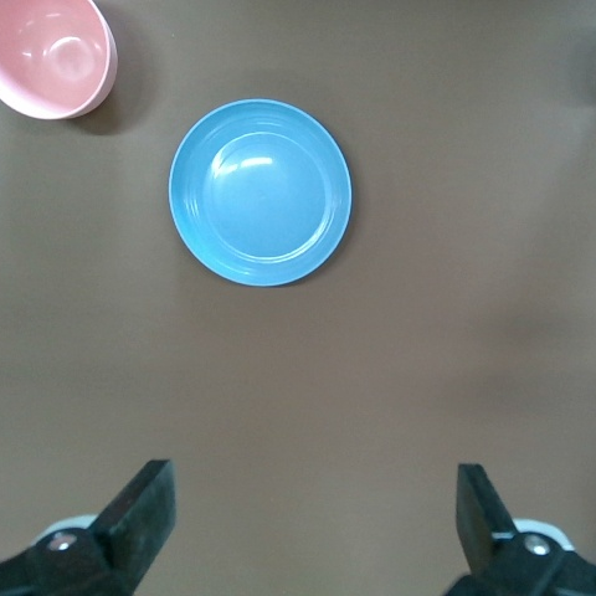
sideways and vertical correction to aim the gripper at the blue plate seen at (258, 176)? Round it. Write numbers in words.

Nine centimetres left; fifteen centimetres up

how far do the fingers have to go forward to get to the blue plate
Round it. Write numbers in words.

Thirty-nine centimetres

